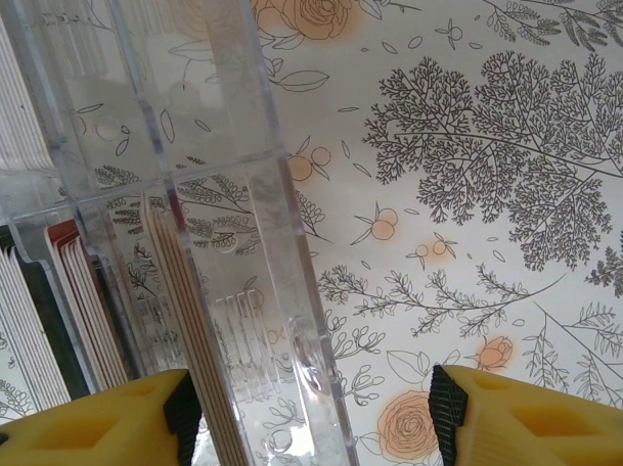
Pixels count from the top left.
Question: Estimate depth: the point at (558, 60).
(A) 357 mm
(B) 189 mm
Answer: B

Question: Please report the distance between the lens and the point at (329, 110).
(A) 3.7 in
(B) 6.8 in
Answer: B

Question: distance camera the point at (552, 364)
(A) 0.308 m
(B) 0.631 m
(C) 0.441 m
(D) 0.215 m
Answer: D

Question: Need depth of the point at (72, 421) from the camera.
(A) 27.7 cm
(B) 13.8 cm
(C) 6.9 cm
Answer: C

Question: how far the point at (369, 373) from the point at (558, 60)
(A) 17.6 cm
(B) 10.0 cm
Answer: A

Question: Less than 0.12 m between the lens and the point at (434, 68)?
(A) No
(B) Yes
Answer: A

